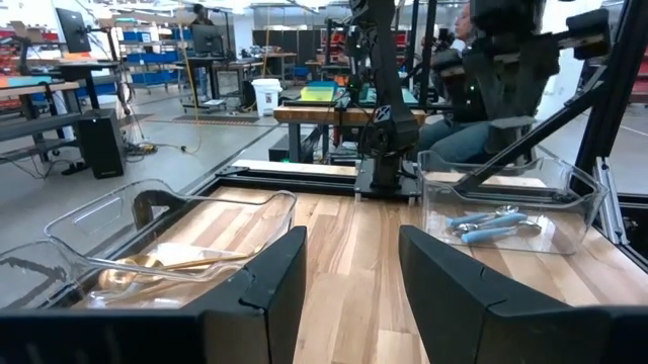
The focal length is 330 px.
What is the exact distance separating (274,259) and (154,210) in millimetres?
581

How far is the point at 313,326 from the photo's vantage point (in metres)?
0.366

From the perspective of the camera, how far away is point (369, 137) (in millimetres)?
638

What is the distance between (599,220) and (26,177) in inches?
163.48

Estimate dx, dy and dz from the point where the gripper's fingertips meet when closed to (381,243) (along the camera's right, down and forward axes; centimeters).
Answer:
(7.8, 7.4, 41.3)

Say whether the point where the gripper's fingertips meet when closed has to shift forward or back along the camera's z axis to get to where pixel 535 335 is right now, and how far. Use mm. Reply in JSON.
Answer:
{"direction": "back", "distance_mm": 62}

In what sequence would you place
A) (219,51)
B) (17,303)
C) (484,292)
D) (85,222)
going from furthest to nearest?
(219,51) > (85,222) > (17,303) > (484,292)

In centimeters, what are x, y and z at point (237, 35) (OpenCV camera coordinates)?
(-138.5, -232.7, 509.7)

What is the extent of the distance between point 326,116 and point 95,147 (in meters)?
2.550

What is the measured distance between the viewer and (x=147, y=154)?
3.695 m

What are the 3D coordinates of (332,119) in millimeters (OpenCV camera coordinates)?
(33, -332, 1683)

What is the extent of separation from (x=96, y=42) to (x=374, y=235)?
435.5cm

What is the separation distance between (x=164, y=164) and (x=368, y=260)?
11.131 feet

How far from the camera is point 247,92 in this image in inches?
212.78

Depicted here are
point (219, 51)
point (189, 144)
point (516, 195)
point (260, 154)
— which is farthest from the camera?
point (219, 51)

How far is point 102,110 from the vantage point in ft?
10.418

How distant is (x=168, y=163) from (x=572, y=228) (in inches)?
140.37

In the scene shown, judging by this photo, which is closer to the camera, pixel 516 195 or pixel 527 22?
pixel 527 22

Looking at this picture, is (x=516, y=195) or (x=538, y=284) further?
(x=516, y=195)

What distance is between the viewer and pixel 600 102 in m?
0.538

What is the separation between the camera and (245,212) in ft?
2.015

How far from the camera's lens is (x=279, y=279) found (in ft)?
0.223

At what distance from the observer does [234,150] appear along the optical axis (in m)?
3.789

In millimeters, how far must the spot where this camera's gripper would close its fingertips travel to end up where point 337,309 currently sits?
308

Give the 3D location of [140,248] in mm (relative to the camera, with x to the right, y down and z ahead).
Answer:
(-280, 96, 491)

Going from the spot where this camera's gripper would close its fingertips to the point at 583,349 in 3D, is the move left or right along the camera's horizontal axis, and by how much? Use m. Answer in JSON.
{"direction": "right", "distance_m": 0.022}
